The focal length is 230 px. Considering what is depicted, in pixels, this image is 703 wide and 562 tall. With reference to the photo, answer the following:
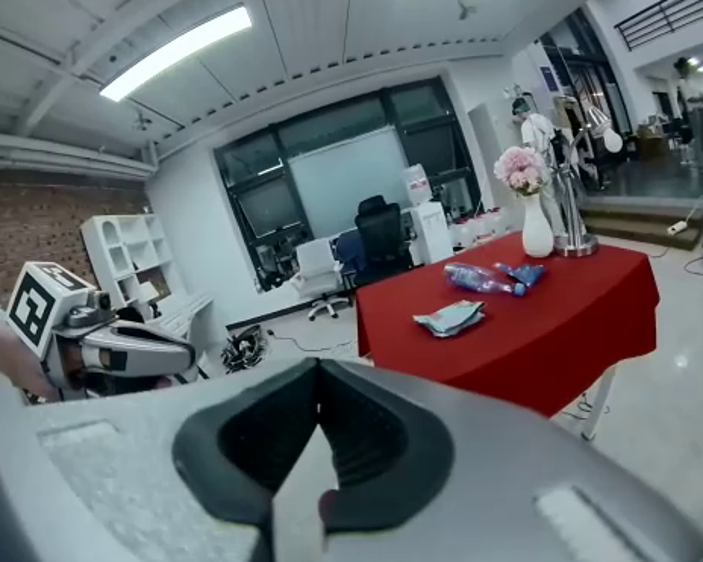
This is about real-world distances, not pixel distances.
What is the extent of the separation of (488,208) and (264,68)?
3.50 m

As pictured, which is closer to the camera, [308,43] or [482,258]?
[482,258]

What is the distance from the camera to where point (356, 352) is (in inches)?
73.57

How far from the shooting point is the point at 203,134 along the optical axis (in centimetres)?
216.0

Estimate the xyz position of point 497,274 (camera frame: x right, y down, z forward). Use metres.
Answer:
(0.452, -0.008, 0.665)

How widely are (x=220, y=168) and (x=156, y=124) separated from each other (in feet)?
3.52

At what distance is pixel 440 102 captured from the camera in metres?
2.85

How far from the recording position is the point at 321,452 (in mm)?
1094

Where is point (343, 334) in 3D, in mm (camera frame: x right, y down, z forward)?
(-74, 507, 2187)

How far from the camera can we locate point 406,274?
0.94 metres

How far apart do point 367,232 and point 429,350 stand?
205.2 centimetres

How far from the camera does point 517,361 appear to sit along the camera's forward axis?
0.40 m

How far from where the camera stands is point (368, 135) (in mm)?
2852

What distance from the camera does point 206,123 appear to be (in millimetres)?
2124

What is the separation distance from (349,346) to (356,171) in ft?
7.55

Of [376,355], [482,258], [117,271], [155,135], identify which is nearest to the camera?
[376,355]

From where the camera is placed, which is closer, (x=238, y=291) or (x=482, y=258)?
(x=482, y=258)

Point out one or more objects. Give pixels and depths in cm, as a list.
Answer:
- wrapper [449,317]: 54.3 cm
